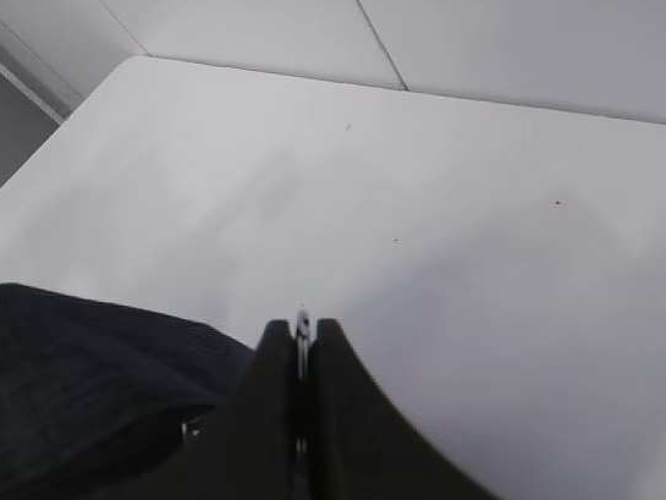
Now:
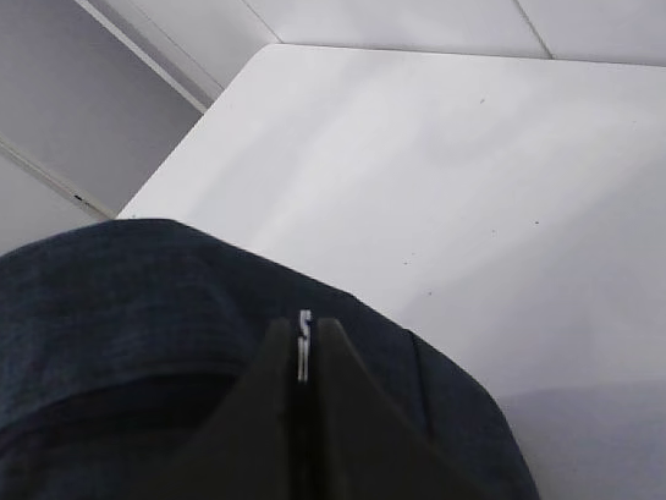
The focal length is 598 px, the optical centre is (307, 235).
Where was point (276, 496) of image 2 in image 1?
on the gripper
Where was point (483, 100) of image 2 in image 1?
[346, 125]
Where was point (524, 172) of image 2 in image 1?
[384, 193]
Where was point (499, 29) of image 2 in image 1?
[359, 61]
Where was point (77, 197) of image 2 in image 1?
out of view
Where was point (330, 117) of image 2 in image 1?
[201, 135]
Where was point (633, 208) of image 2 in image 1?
[474, 225]
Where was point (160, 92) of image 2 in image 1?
[11, 99]
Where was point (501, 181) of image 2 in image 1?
[364, 200]
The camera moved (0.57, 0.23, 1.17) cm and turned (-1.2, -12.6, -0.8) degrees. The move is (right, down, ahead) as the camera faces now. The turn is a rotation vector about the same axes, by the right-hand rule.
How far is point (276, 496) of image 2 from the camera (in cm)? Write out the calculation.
Match in image 1: it moves with the camera, so can't triangulate
Depth ≈ 6.6 cm
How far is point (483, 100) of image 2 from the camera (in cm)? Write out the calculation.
Match in image 1: (346, 125)
Lens distortion: small
Corrected for the turn = (346, 125) rotated by (1.2, 12.6, 0.8) degrees = (484, 109)
Shift in y = 109 − 100 = 9 px, too small to triangulate
Depth ≈ 38.9 cm
